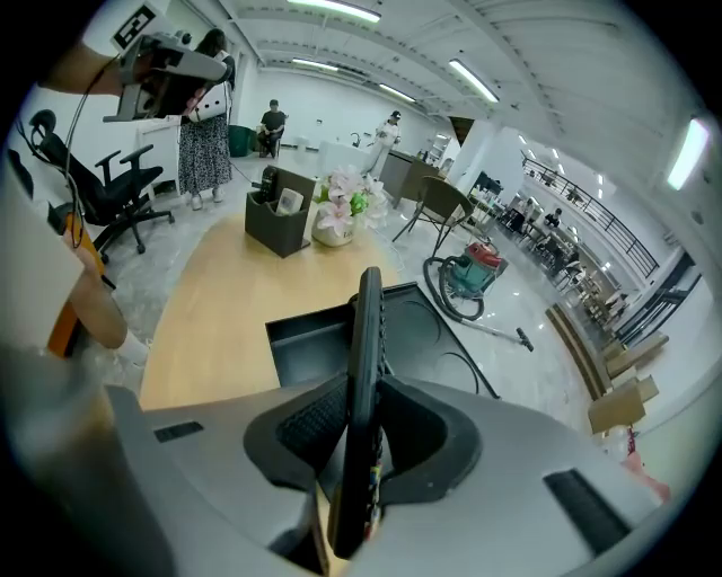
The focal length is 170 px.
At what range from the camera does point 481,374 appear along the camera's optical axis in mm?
219

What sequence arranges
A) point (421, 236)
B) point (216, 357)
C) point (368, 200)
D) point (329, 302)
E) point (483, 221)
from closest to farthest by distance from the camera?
point (216, 357)
point (329, 302)
point (368, 200)
point (421, 236)
point (483, 221)

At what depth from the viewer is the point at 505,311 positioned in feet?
4.756

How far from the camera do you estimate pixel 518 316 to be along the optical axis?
1.482m

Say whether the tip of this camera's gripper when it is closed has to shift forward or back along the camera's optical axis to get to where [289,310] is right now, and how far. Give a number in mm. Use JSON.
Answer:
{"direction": "forward", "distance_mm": 178}

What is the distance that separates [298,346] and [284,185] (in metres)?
0.346

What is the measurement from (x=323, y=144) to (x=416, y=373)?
4137 millimetres

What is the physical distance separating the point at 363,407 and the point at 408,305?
0.694 feet

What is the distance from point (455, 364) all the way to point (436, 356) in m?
0.035

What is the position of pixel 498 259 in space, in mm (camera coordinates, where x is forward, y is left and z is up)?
(1084, -1011, 234)

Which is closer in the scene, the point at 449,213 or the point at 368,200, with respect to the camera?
the point at 368,200

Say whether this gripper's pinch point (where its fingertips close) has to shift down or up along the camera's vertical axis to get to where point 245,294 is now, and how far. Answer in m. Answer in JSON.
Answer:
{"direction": "up", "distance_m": 0.046}

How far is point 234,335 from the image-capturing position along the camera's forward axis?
8.76 inches

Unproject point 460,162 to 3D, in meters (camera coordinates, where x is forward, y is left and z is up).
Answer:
(3.727, -2.704, 3.583)

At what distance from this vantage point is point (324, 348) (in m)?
0.250

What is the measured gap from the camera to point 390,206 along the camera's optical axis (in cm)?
236.5

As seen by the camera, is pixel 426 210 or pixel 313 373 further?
pixel 426 210

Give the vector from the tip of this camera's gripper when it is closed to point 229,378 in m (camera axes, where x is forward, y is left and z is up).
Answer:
(0.076, 0.177, -0.067)

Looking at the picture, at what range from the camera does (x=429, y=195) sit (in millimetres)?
1233

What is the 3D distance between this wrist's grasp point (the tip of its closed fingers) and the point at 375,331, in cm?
3.0

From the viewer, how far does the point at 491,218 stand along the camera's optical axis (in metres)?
3.197

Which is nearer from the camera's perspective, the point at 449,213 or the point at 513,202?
the point at 449,213

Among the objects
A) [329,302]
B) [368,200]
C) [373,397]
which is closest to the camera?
[373,397]

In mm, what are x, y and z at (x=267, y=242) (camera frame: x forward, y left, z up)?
(362, 226, 112)

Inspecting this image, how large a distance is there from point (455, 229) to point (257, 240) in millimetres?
3203

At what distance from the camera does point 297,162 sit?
9.854 ft

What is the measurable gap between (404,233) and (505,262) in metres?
1.053
